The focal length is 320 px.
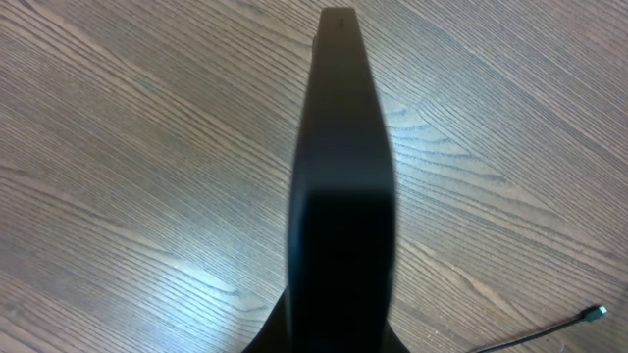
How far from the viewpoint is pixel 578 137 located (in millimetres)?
368

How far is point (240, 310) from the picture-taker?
1.264ft

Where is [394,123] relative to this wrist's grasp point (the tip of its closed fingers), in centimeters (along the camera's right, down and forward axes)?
(9.0, -9.4, 26.0)

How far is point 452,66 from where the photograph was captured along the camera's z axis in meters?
0.349

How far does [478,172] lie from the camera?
36.9cm

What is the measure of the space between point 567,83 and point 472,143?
0.412 feet

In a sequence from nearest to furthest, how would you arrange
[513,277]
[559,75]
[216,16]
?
[216,16]
[559,75]
[513,277]

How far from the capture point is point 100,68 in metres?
0.334

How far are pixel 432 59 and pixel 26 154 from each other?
45.6 centimetres

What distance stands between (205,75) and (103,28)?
0.113 metres

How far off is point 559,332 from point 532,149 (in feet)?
0.806

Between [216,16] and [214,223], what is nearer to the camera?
[216,16]

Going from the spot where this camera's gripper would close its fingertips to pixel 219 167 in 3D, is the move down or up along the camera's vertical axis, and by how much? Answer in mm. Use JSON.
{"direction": "up", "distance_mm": 45}

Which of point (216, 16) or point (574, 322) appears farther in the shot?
point (574, 322)

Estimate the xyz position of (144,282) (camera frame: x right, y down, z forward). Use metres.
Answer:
(-0.201, 0.125, 0.375)

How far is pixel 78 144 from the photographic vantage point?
34.6 cm

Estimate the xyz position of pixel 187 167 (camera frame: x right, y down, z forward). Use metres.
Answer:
(-0.141, -0.011, 0.354)

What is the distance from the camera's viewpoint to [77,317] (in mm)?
378

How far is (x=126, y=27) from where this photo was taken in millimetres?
328

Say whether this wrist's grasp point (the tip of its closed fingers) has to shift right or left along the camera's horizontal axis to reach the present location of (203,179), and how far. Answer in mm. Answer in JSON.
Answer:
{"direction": "left", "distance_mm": 124}

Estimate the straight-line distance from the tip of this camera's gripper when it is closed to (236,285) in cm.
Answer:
31.4

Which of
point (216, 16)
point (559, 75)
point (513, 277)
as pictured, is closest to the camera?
point (216, 16)

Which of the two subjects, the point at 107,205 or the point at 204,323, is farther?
the point at 204,323

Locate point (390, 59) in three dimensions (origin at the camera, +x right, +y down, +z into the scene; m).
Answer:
(0.081, -0.127, 0.345)

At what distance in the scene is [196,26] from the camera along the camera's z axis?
13.03 inches

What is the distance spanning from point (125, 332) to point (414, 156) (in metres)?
0.405

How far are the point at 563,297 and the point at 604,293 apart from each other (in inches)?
2.08
